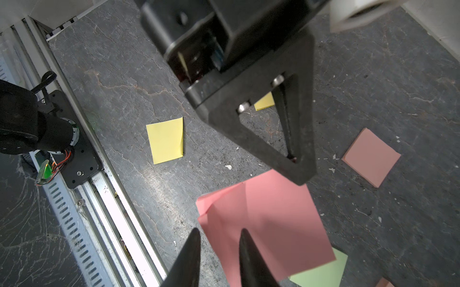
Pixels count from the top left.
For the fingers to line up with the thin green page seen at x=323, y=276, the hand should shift 17 cm to the right.
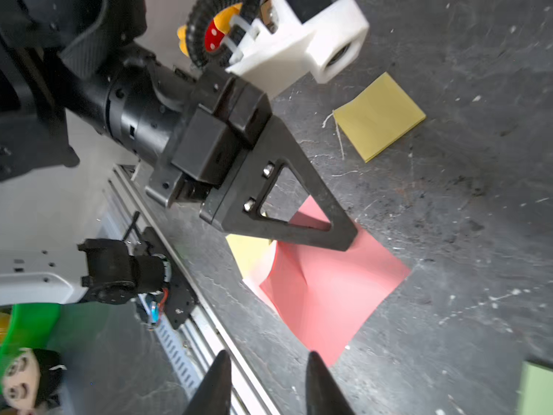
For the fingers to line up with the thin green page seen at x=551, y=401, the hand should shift 23 cm to the right.
